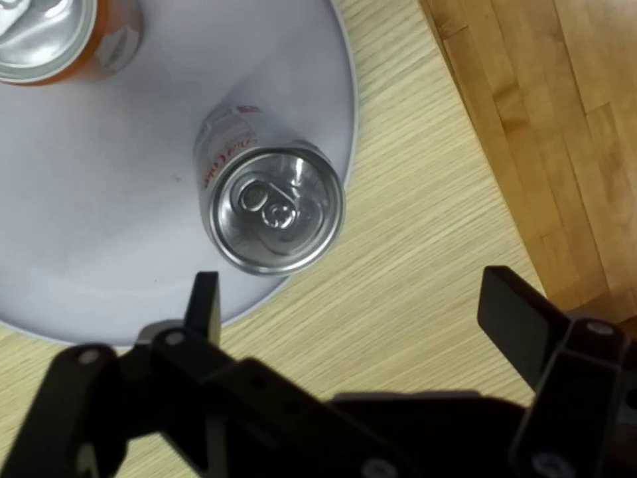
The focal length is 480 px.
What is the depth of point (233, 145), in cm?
18.5
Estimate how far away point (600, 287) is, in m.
1.180
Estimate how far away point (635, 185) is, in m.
1.093
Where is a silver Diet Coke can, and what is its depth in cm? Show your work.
Pixel: (278, 209)
Opposite edges: (220, 251), (300, 137)
Span in the image = sqrt((300 - 220)^2 + (251 - 137)^2) = 139 px
True span: about 5.2 cm
Depth = focal length * true span / span in the image = 480 * 5.2 / 139 = 18.0 cm
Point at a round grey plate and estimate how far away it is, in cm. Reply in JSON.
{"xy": [30, 219], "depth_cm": 27.7}
